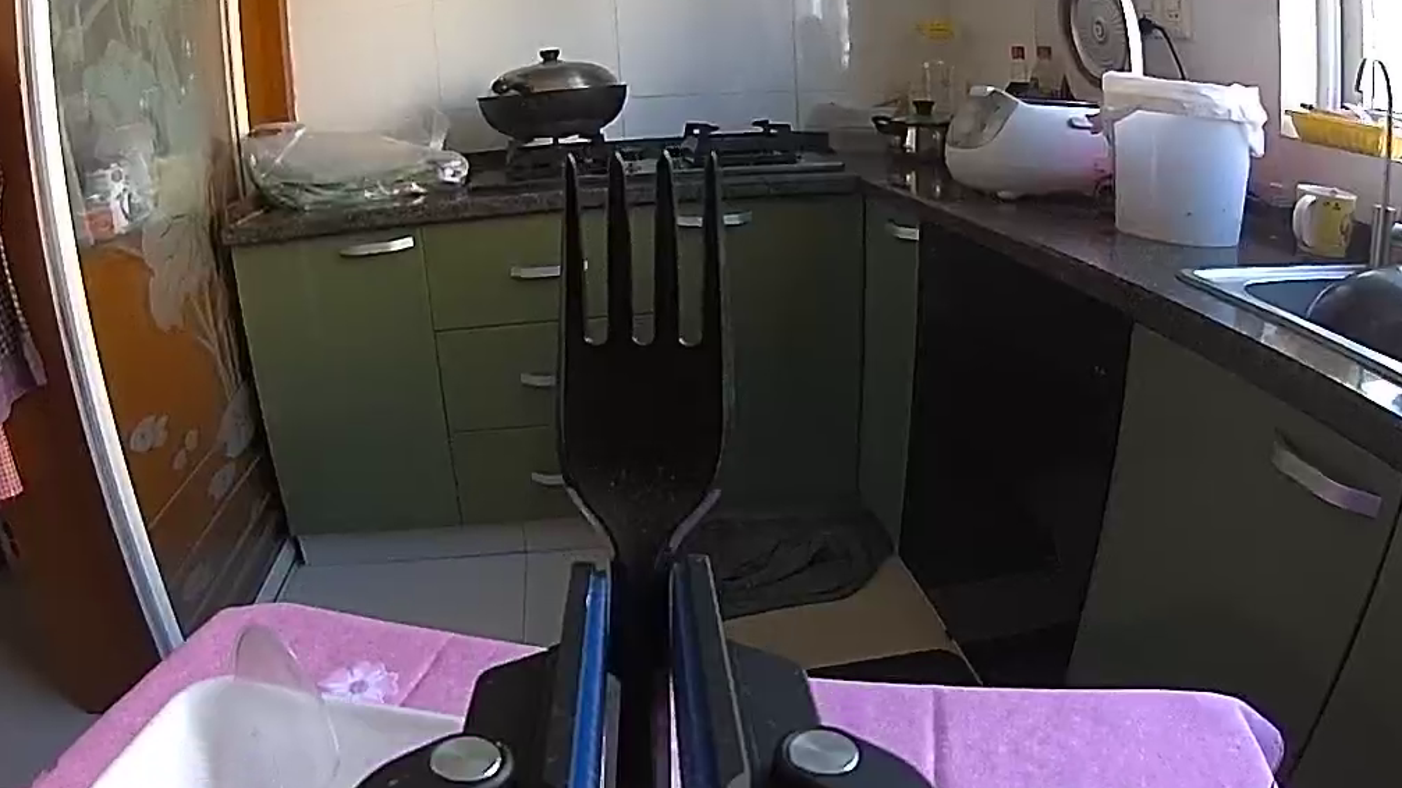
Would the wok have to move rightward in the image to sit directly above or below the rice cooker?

Yes.

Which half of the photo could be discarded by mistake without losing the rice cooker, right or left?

Left.

